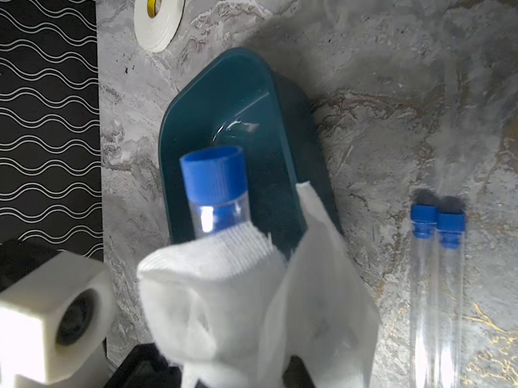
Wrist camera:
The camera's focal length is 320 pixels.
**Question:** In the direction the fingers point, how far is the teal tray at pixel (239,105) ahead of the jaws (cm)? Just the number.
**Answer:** 26.4

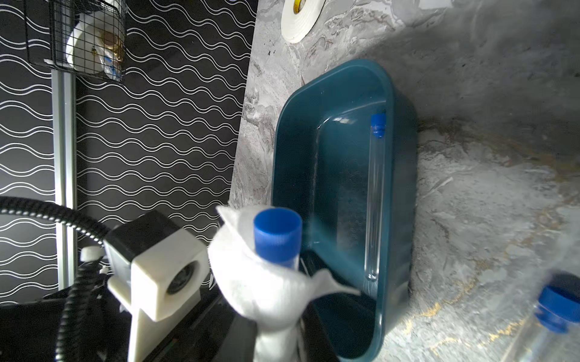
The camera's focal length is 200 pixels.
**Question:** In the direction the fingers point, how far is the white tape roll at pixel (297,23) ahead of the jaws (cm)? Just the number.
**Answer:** 36.2

